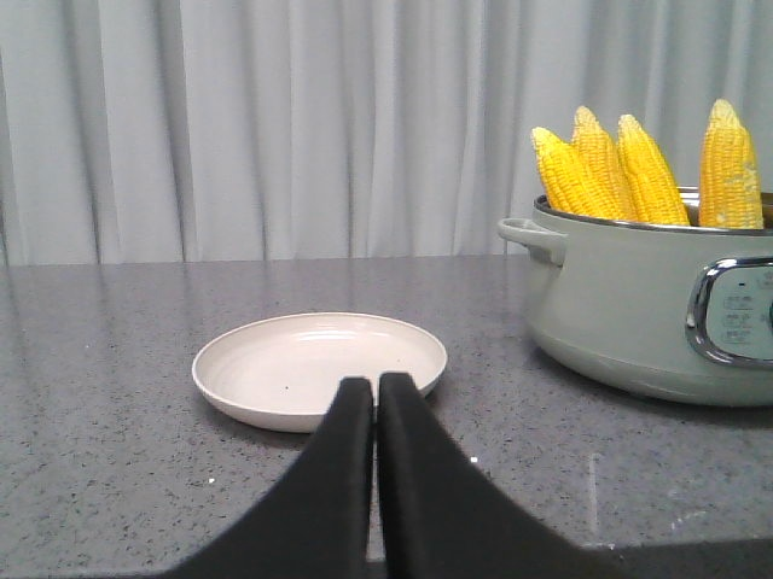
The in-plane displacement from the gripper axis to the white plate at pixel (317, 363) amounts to 4.1 centimeters left and 18.6 centimeters down.
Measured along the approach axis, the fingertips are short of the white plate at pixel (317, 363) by 32.7 centimeters.
